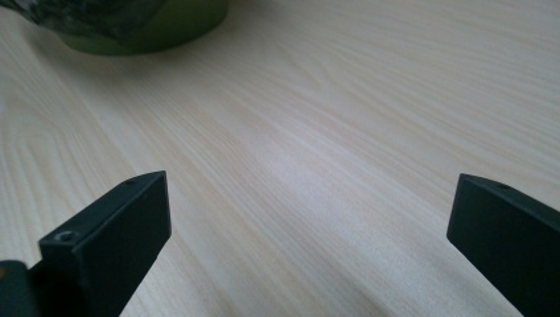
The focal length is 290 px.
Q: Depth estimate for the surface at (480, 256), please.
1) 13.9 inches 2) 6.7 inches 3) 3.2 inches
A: 3)
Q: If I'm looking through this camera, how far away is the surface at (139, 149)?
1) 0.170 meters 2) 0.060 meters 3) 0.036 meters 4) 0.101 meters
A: 1)
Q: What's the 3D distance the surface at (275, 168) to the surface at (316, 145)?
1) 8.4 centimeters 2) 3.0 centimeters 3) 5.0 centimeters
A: 2)
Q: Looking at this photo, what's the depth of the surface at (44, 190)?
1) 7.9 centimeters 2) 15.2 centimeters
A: 2)
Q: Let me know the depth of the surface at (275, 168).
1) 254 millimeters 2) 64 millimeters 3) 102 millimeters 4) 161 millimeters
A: 4)
